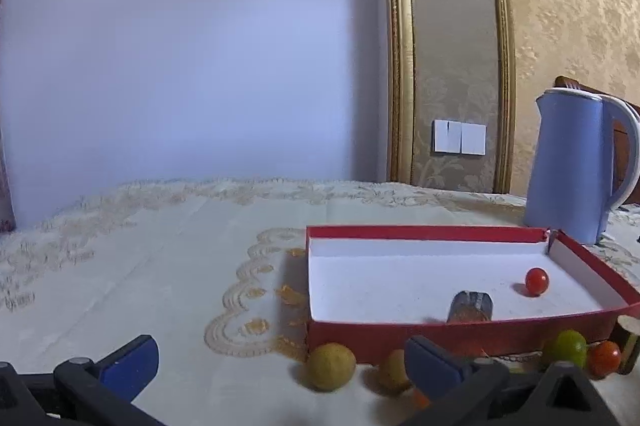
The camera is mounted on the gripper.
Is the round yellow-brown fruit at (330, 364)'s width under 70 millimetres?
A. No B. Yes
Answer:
B
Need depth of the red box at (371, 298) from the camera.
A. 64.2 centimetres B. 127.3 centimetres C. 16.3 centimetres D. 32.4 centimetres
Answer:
D
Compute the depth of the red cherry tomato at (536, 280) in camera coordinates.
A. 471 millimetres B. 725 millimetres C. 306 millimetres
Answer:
C
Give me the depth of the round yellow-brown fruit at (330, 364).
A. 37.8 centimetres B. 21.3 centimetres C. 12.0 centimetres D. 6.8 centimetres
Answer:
B
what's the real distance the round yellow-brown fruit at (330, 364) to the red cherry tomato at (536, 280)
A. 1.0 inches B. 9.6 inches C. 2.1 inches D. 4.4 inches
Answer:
B
